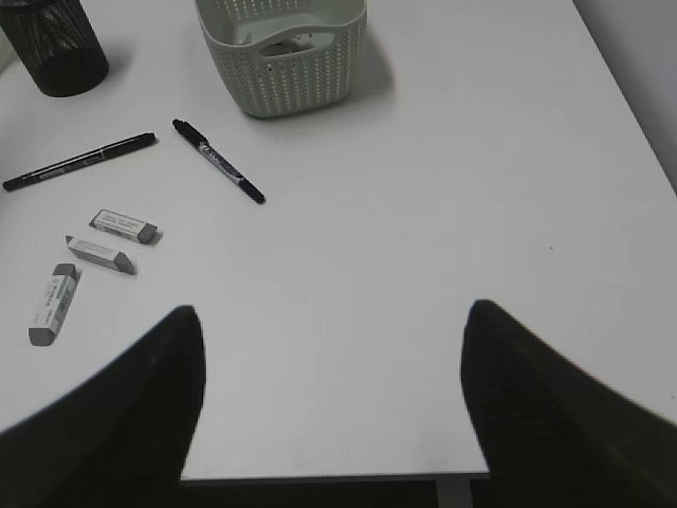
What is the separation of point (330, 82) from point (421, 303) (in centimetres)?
23.2

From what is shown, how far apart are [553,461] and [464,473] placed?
0.267 m

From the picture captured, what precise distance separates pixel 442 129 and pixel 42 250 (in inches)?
14.47

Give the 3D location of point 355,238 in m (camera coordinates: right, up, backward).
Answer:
(0.013, -0.004, -0.424)

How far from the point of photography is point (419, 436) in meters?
0.329

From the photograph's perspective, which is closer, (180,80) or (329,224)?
(329,224)

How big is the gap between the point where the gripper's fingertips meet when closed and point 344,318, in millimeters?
263

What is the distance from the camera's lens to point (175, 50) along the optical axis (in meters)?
0.596

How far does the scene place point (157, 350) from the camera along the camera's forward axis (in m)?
0.095

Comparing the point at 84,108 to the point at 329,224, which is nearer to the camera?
the point at 329,224

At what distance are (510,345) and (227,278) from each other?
33.5 cm

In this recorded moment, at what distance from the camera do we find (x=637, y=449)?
0.215ft

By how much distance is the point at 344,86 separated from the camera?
0.505m

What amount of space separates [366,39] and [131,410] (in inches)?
22.15

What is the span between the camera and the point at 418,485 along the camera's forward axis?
0.325m

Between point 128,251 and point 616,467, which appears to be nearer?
point 616,467

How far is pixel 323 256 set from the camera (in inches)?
16.36

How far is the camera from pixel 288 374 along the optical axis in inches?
14.10

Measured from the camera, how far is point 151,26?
2.057 ft

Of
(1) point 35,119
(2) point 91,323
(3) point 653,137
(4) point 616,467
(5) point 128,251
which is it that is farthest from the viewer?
(1) point 35,119

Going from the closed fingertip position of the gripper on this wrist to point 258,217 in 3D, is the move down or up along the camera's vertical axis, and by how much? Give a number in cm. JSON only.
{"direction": "up", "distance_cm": 4.0}

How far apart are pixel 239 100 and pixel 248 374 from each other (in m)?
0.269

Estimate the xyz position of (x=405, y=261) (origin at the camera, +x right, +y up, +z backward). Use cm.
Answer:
(5.1, -2.2, -40.7)

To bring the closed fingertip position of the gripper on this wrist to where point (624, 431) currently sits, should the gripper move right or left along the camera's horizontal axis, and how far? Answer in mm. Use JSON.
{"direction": "right", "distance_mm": 39}

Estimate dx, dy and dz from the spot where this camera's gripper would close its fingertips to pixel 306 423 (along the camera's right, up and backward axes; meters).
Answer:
(-0.021, -0.098, -0.217)

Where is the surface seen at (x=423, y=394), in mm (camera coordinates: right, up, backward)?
(55, -106, -344)

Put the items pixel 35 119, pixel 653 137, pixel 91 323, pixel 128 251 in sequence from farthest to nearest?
pixel 35 119 > pixel 653 137 > pixel 128 251 > pixel 91 323
